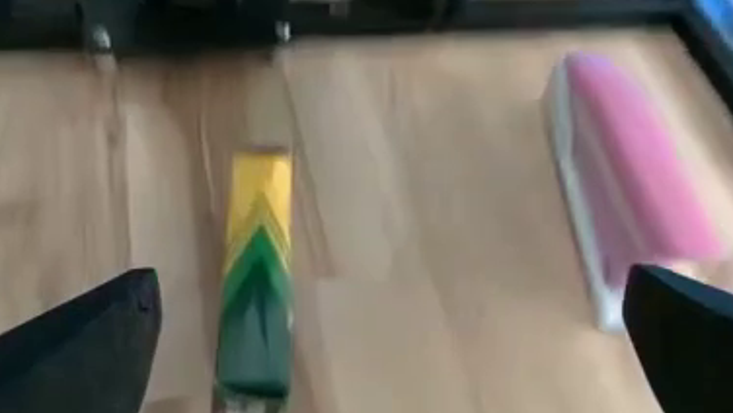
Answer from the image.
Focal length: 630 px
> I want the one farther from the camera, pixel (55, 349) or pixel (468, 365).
Pixel (468, 365).
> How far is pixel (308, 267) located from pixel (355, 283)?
2.5 cm.
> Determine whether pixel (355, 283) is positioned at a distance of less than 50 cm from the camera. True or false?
True.
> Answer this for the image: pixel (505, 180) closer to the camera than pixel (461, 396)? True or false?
False.
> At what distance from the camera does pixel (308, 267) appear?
32.5 cm.
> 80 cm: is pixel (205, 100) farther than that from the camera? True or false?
False.
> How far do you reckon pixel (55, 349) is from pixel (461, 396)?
25.4 cm.
